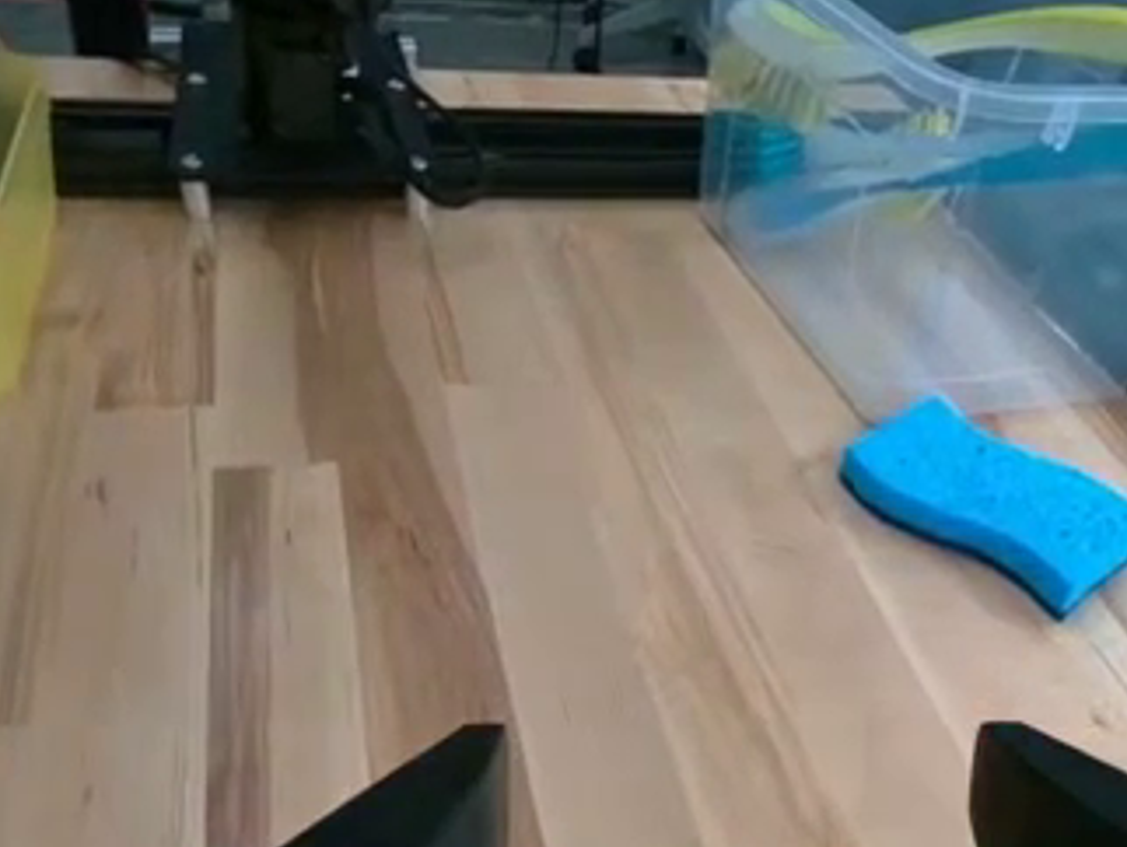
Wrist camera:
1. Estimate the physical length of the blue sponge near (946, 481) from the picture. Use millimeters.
107 mm
